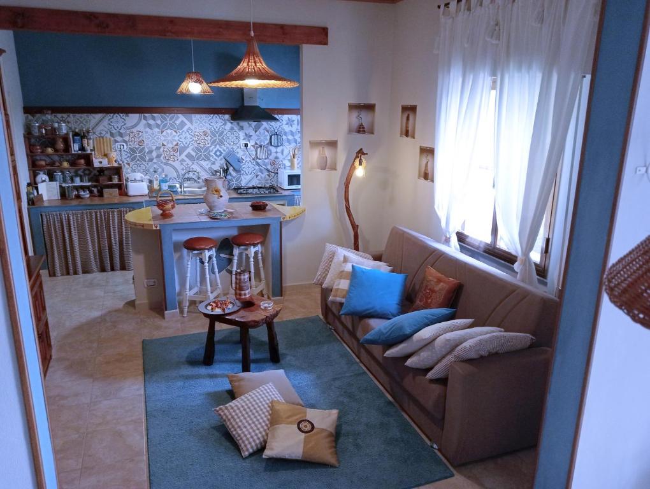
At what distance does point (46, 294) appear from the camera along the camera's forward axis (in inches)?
223

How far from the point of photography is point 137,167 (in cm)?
696

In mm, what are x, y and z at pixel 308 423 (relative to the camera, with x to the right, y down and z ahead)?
(-103, 1087, 3098)

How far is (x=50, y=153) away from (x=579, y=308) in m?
6.26

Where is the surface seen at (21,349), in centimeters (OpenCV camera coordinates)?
(-111, 38, 187)

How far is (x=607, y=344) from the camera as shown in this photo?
216 cm

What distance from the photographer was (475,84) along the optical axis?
396 cm

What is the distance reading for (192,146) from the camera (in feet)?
23.4

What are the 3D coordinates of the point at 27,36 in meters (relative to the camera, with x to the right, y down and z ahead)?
(-3.59, -2.51, 6.14)

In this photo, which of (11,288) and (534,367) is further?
(534,367)

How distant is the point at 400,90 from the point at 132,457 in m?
4.23

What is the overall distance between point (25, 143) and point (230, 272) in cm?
317

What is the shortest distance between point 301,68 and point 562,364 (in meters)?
4.03

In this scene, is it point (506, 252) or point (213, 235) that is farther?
point (213, 235)

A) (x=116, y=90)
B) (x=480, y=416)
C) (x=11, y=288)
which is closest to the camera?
(x=11, y=288)

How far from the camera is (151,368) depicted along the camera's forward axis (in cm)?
404

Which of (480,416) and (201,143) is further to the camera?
(201,143)

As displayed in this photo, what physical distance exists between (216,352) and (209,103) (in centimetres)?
402

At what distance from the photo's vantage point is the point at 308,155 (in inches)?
217

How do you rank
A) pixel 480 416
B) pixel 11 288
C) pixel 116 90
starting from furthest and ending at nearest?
pixel 116 90
pixel 480 416
pixel 11 288

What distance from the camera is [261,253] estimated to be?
544 centimetres

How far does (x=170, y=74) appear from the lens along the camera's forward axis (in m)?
6.79

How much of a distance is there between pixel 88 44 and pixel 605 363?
261 inches
